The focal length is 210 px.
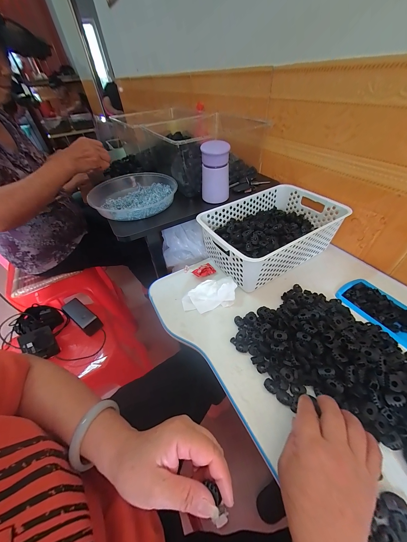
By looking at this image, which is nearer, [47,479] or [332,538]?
[332,538]

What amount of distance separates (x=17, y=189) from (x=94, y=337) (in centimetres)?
44.6

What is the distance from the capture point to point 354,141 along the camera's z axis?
0.436m

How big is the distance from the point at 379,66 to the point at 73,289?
3.593ft

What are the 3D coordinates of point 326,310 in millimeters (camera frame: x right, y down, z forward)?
(228, 72, 380)

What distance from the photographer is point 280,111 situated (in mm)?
562

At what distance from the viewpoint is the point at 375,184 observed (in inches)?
17.12

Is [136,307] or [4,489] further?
[136,307]

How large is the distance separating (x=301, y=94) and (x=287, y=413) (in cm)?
69.1

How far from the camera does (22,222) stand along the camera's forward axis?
0.501 metres

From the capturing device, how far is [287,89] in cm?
53.3

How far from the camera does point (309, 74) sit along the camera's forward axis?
1.566ft

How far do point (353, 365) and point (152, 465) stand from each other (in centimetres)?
27.9

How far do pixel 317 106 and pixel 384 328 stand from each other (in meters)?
0.495

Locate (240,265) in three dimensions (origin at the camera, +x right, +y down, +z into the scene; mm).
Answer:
(73, -11, 404)

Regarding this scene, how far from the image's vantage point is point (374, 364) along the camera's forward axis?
0.293 metres

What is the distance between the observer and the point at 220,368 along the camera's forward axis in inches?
13.53

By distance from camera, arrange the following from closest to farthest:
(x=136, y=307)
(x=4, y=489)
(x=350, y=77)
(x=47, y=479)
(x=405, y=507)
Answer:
(x=4, y=489) < (x=47, y=479) < (x=405, y=507) < (x=350, y=77) < (x=136, y=307)

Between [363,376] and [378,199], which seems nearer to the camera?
[363,376]

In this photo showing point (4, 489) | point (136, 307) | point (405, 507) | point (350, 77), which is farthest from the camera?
point (136, 307)

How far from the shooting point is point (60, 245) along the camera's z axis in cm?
73.4

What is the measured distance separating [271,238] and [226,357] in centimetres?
27.4

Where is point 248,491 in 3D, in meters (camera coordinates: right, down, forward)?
(0.155, 0.750, 0.698)
